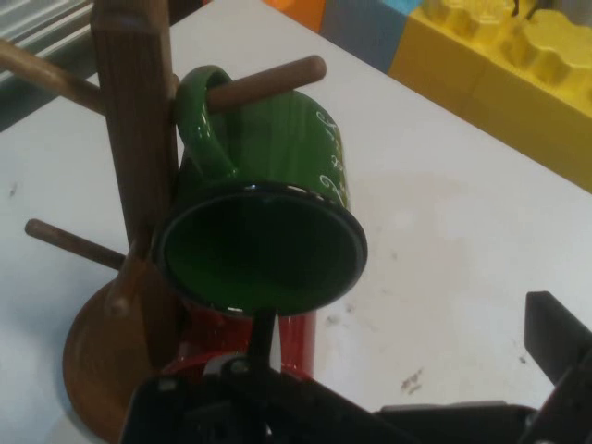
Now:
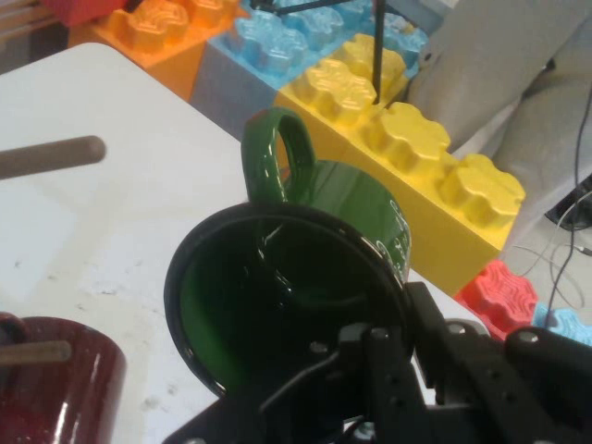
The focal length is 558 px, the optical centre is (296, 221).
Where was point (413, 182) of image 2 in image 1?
[565, 95]
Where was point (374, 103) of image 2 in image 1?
[513, 14]
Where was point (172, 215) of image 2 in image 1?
hidden
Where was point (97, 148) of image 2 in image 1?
[320, 67]
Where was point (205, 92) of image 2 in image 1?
[332, 28]
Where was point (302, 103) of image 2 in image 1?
[434, 24]
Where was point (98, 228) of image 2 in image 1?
hidden
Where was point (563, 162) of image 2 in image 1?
out of view
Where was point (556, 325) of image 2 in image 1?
out of view
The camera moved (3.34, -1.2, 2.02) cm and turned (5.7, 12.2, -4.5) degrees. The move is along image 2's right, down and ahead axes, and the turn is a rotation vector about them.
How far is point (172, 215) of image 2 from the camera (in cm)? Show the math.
Match in image 1: hidden, so can't triangulate
Estimated depth ≈ 56.3 cm
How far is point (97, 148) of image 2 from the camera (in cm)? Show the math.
Match in image 1: (320, 67)
Lens distortion: small
With the camera's turn undone = (320, 67) rotated by (-5.7, -12.2, 4.5) degrees = (211, 122)
Parallax in x = 211 - 97 = 114 px
Pixels from centre = 211 - 296 = -85 px
Depth = (focal length · move right - pixels from centre · move ahead) / parallax = (558 · 3.34 - (-85) · 2.02) / 114 = (1863.72 - (-171.7)) / 114 = 2035.42 / 114 = 17.9 cm
